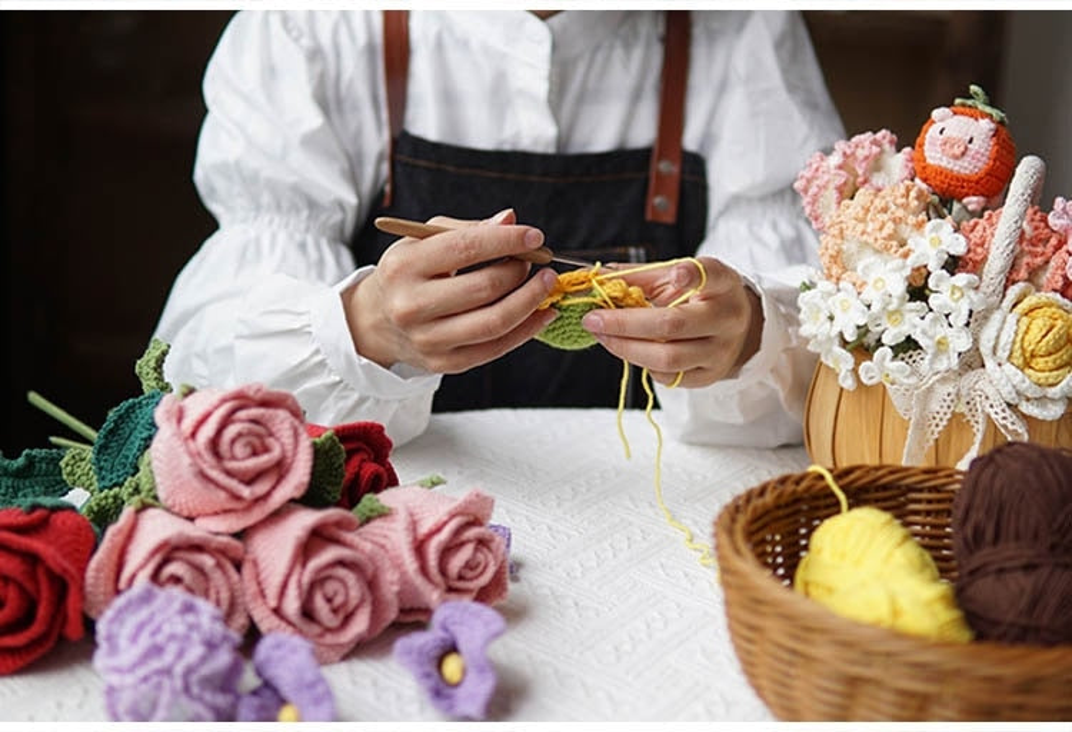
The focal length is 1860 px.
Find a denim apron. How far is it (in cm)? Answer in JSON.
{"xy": [568, 220], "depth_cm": 153.2}
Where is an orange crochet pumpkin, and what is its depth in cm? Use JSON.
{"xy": [965, 150], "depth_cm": 112.4}
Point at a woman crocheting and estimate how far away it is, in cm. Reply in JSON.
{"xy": [551, 182], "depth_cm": 152.2}
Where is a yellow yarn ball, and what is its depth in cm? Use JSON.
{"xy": [879, 576], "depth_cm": 93.3}
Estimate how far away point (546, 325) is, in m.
1.206
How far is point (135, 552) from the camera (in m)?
0.958
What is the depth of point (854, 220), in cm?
113.3
